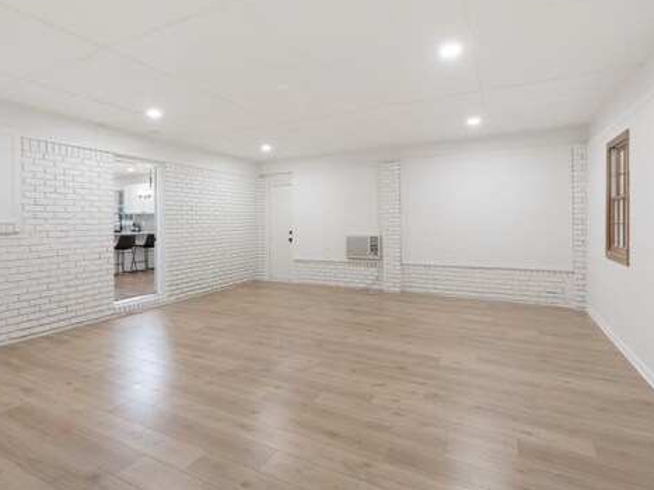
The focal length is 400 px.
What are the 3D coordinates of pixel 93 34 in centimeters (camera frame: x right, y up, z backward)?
(-166, 148, -276)

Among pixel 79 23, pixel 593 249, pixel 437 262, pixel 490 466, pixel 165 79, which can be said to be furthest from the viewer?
pixel 437 262

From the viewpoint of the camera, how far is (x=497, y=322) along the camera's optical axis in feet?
16.8

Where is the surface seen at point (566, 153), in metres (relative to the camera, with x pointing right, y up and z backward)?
(3.46, 1.32, -6.13)

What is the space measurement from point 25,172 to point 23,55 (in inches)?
68.9

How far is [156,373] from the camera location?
3315 millimetres

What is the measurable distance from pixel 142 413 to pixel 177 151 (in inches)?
194

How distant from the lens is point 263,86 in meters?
3.93

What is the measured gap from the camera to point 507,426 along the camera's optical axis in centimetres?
255

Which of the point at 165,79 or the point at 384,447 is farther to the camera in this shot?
the point at 165,79

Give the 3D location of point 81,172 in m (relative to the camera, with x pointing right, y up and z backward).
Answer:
(-3.12, 0.91, -4.90)

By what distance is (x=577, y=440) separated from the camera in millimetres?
2393

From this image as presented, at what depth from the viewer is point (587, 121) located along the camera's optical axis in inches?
226

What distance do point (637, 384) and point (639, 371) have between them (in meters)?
0.30

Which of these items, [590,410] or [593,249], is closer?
[590,410]

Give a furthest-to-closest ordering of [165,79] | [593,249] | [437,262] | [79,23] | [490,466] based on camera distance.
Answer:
[437,262]
[593,249]
[165,79]
[79,23]
[490,466]

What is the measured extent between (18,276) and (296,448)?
3.89 metres

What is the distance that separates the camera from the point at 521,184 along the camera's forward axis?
6406 millimetres

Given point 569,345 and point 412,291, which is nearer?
point 569,345

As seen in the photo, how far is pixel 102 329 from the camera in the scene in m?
4.68

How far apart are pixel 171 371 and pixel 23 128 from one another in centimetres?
326

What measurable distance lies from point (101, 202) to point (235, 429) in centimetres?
403

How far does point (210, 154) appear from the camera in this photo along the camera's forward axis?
731cm
